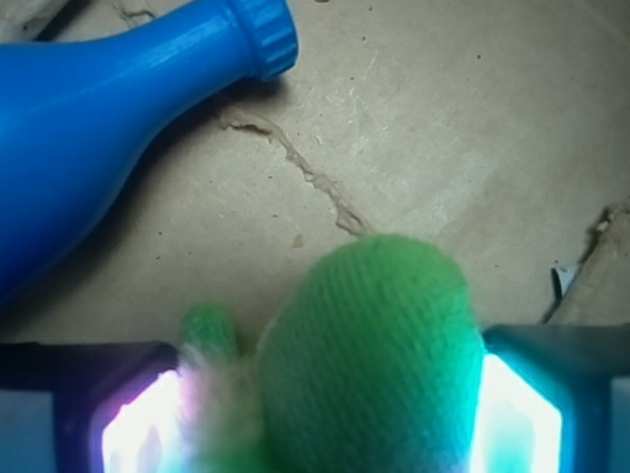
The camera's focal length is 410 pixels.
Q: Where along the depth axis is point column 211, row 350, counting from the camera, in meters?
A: Roughly 0.074 m
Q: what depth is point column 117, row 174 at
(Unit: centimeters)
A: Roughly 6.4 cm
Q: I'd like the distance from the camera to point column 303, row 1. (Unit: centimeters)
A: Roughly 7.3 cm
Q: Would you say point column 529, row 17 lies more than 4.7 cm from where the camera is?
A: Yep
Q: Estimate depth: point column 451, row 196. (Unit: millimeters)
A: Roughly 73 mm
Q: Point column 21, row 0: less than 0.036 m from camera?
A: Nope
